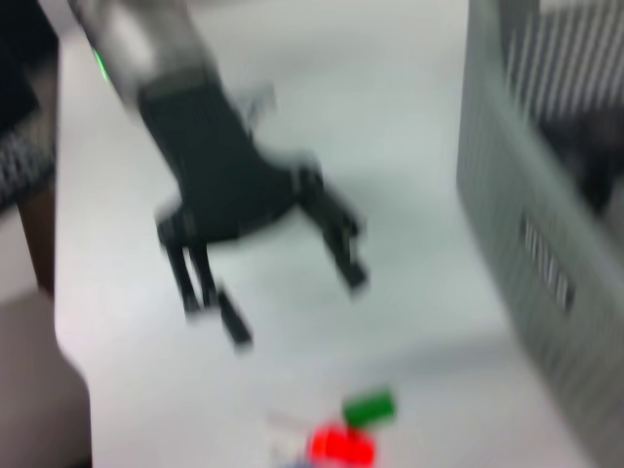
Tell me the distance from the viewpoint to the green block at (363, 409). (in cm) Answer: 37.4 cm
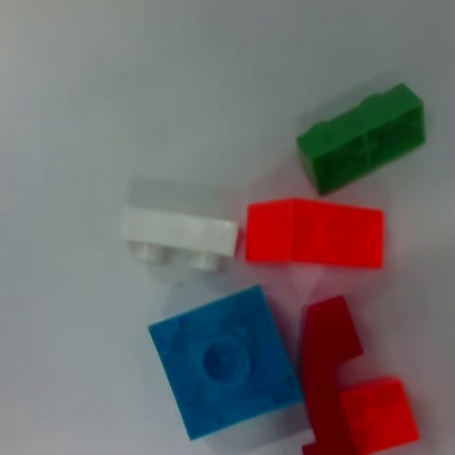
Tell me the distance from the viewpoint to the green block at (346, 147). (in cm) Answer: 17.8 cm
